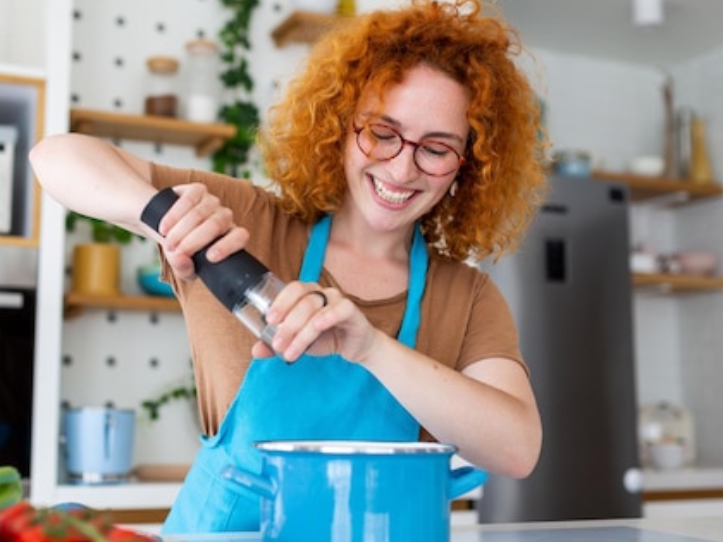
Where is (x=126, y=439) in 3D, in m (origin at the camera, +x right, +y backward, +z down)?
(-0.64, -2.72, 0.46)

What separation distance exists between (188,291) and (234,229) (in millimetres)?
357

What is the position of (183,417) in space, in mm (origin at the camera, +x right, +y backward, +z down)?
(-561, -3143, 461)

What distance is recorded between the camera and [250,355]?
5.07 ft

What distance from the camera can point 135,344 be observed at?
3.11m

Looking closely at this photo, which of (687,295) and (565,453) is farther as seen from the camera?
(687,295)

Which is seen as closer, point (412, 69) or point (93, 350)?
point (412, 69)

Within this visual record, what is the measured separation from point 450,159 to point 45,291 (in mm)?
1467

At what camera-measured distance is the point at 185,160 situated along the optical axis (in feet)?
10.6

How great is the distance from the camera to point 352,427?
1502 mm

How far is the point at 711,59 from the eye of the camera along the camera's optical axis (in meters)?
4.34

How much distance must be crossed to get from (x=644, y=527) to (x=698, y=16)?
2.94 meters

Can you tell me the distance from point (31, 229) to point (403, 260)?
1.35m

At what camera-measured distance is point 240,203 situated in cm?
162

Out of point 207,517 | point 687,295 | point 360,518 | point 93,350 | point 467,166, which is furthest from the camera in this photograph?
point 687,295

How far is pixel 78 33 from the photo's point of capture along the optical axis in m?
3.15

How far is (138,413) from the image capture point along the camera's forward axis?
121 inches

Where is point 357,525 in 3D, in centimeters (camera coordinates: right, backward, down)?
(0, -98, 25)

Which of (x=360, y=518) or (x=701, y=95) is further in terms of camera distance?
(x=701, y=95)

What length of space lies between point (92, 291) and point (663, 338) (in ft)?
8.38

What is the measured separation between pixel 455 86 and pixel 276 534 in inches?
32.2

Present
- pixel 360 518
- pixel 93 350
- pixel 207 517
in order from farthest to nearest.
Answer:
pixel 93 350 > pixel 207 517 > pixel 360 518

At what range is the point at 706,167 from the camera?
4.15 meters
